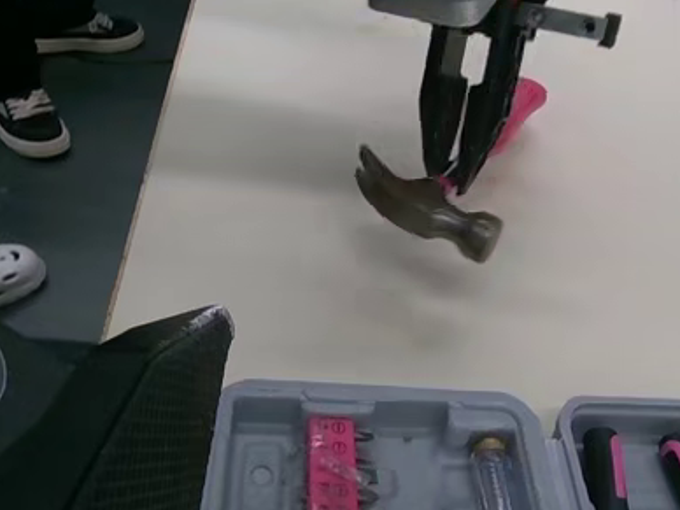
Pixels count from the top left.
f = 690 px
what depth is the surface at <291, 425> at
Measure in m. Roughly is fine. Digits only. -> 0.25
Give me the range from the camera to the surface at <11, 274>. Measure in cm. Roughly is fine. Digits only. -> 107
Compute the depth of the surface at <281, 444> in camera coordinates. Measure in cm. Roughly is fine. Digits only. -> 25
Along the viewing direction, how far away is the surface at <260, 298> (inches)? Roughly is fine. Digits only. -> 12
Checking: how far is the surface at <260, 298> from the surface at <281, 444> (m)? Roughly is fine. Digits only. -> 0.07
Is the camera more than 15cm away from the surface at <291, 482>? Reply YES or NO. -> YES
